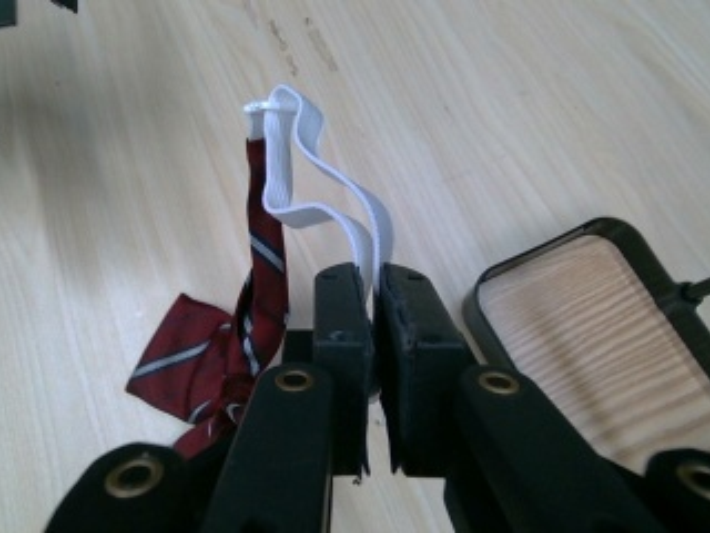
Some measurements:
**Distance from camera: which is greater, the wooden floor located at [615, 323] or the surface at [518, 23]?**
Looks like the surface at [518, 23].

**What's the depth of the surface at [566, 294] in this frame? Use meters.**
The camera is 0.273 m from the surface at [566, 294].

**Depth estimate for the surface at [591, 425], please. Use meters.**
It's roughly 0.252 m from the lens.

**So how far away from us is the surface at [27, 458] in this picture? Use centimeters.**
I'd estimate 24.1 cm.

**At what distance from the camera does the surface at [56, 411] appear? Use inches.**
Roughly 9.8 in from the viewpoint.

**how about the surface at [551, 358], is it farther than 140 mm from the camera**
yes

